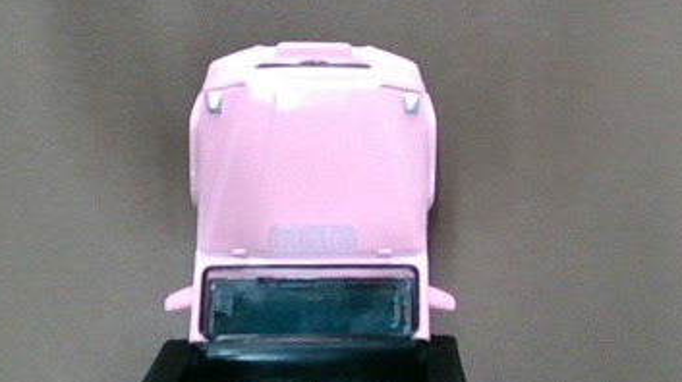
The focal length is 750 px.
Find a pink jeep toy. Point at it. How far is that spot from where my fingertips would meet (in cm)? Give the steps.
Where the fingertips would meet: pixel (310, 377), depth ≈ 16.4 cm
Pink jeep toy: pixel (310, 134), depth ≈ 14.5 cm
Forward = object depth - fingertip depth = 14.5 - 16.4 = -1.9 cm
Right of the fingertips ≈ 0.1 cm
Down from the fingertips ≈ -5.5 cm
Distance = √(forward² + right² + down²) = √((-1.9)² + 0.1² + (-5.5)²) = 5.8 cm
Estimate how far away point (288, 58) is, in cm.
15.0
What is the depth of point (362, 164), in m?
0.146
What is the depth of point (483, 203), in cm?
17.7
